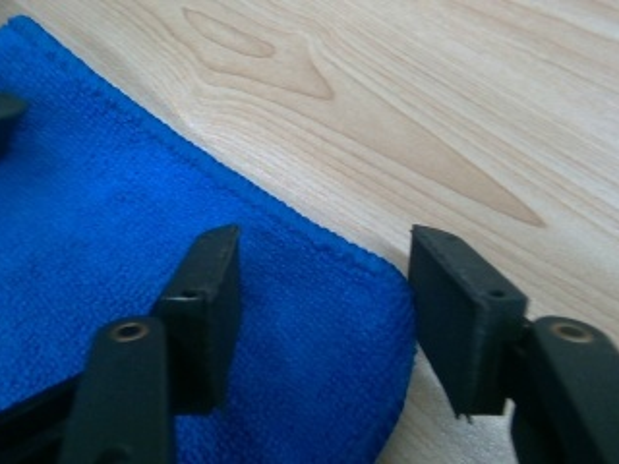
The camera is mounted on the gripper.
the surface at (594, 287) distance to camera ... 11.6 centimetres
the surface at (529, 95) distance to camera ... 13.6 centimetres
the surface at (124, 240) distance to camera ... 9.5 centimetres
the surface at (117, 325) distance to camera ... 6.4 centimetres
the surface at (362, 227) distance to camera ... 11.9 centimetres
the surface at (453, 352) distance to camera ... 7.4 centimetres
